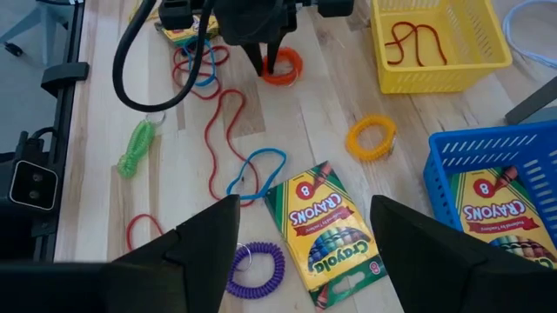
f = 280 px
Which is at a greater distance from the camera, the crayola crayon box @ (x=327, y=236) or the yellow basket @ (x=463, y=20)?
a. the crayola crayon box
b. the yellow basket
b.
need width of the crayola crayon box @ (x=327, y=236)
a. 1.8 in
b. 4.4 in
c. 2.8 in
c.
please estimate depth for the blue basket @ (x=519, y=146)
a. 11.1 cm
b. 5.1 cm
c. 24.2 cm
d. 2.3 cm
c.
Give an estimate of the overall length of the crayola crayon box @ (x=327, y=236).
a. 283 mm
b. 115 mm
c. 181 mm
b.
